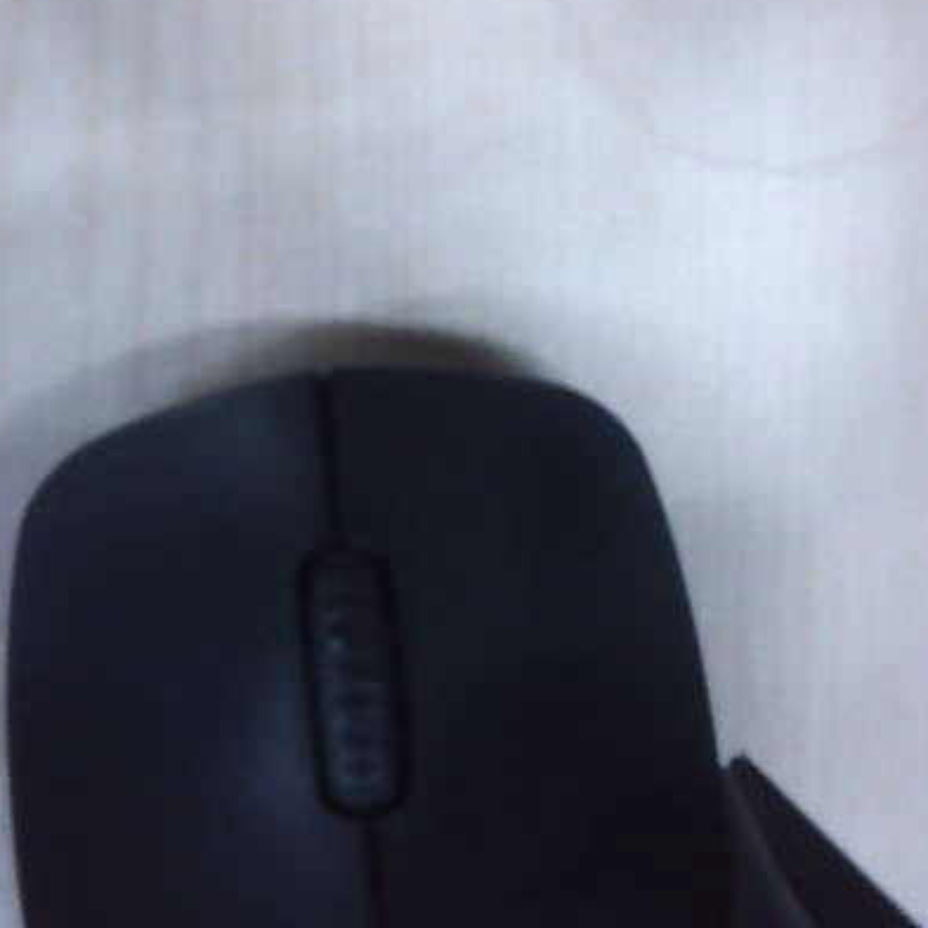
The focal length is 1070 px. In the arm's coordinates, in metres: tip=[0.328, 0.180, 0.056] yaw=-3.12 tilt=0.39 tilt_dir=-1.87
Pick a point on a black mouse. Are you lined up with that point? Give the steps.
Black mouse: pixel (324, 744)
Going straight down, the gripper lands at: (302, 775)
Error right in the picture ≈ 0.002 m
Error up in the picture ≈ 0.007 m
Picture right, in the arm's axes = (cos(yaw), sin(yaw)) = (cos(-3.12), sin(-3.12)) = (-1.000, -0.022)
Picture up, in the arm's axes = (-sin(yaw), cos(yaw)) = (0.022, -1.000)
Move = error right × picture right + error up × picture up = 0.002 × (-1.000, -0.022) + 0.007 × (0.022, -1.000) = (-0.002, -0.007) m
Goal = tip + move = (0.328, 0.180) + (-0.002, -0.007) = (0.326, 0.173) m
Distance to move = √((-0.002)² + (-0.007)²) = 0.007 m
Lined up (within 0.02 m)? 0.007 < 0.02, so yes
